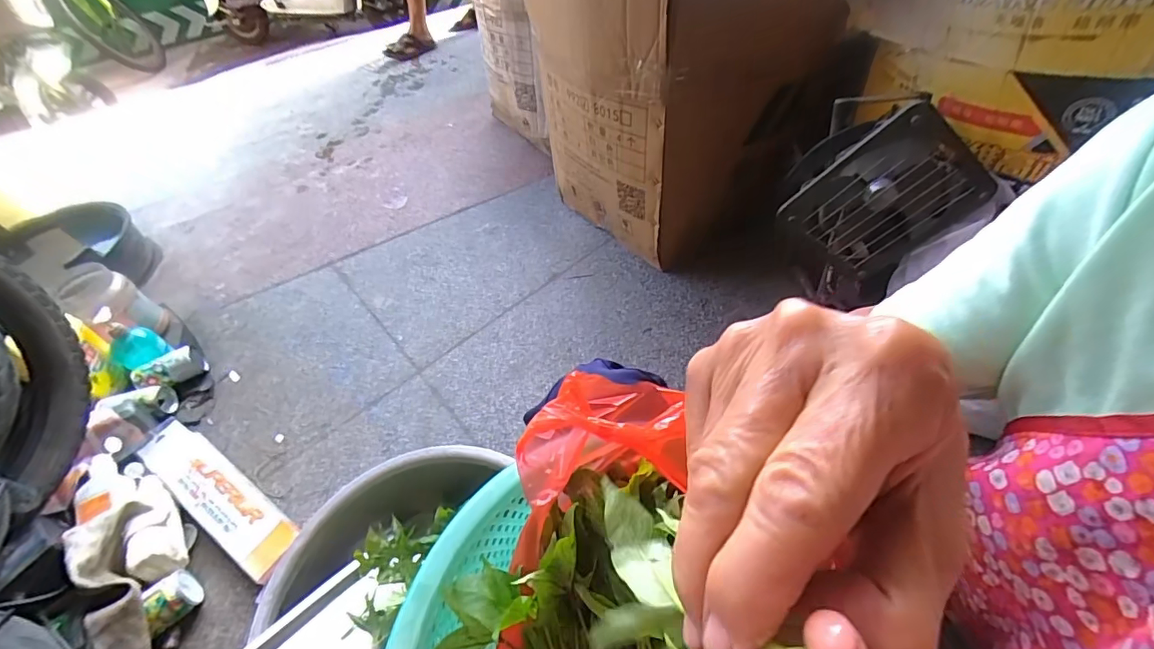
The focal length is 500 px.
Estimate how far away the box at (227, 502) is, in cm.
85.3
